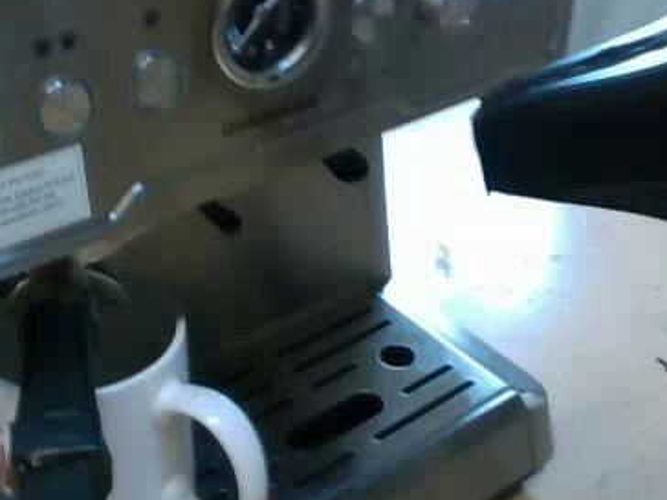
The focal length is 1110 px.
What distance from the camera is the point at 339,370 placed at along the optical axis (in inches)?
21.92

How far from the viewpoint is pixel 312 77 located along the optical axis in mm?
374

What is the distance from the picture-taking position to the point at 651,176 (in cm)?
23.8

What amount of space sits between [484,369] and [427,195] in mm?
268

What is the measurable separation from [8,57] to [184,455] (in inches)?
7.82

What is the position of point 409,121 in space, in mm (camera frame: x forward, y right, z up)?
(416, 28, 48)

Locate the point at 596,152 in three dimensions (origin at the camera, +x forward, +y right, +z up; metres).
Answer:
(0.243, 0.057, 0.021)

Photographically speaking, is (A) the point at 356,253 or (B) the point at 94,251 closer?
(B) the point at 94,251

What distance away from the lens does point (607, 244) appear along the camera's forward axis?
76.4 centimetres

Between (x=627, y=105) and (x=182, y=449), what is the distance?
0.870 ft

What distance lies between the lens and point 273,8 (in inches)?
13.95

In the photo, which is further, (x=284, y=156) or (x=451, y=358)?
(x=451, y=358)

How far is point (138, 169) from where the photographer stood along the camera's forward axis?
0.343 meters

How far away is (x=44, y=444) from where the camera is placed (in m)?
0.310

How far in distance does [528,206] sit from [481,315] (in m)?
0.141

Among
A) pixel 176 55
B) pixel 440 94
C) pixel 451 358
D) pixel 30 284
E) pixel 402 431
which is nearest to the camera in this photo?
pixel 176 55

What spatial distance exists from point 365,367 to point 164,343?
158 millimetres

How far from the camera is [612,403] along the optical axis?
62.7 centimetres

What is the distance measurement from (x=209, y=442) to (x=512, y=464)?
15.1cm

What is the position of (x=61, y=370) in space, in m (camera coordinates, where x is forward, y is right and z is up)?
(0.337, -0.082, -0.037)

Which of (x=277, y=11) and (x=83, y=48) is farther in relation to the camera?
(x=277, y=11)

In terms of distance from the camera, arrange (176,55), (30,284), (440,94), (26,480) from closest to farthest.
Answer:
(26,480)
(176,55)
(30,284)
(440,94)

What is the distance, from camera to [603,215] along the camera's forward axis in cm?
79.5
